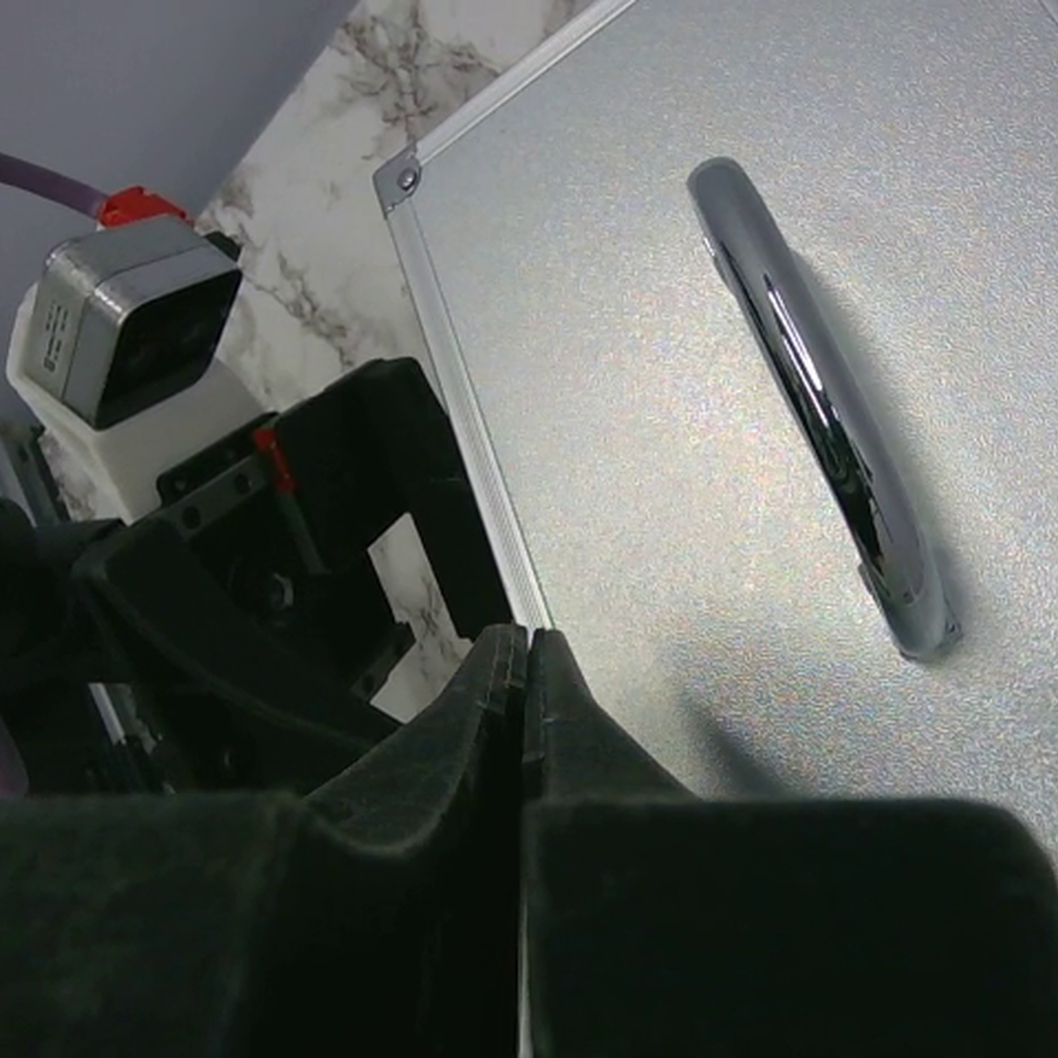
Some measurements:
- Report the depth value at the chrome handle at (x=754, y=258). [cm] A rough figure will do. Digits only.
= 13
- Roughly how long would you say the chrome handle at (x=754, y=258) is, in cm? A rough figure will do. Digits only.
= 9
